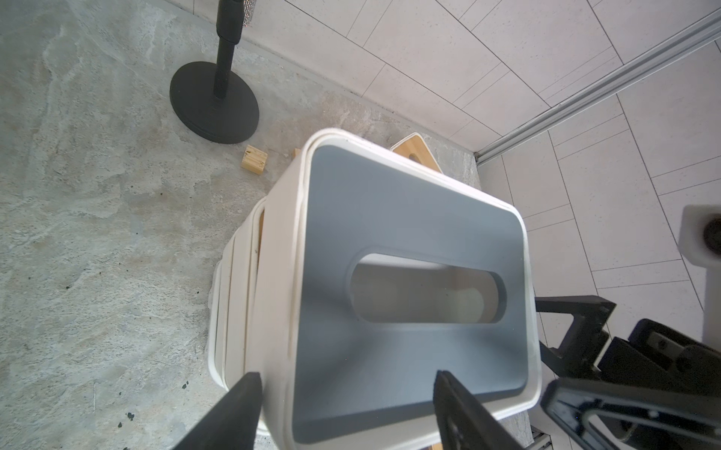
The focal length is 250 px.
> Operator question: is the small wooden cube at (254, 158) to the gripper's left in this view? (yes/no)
yes
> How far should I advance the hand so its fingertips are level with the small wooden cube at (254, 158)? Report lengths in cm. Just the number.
30.3
